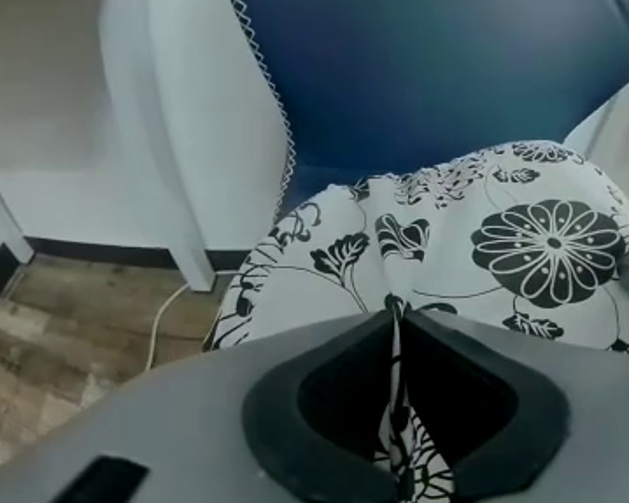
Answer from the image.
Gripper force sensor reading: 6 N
What's the distance from my viewpoint to the point at (470, 214)?
Answer: 13.9 cm
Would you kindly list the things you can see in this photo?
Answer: There is a white cloth with black flowers and leaves, a dark gripper on a grey body, a smooth blue surface, white panels, a pale cable and a wood-look floor.
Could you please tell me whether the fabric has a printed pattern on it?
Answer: Yes, it does.
How far is the point at (237, 170) from where the picture was taken?
Answer: 51.1 cm
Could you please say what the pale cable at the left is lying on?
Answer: The wood-look floor.
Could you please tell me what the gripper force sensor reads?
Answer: 6 N
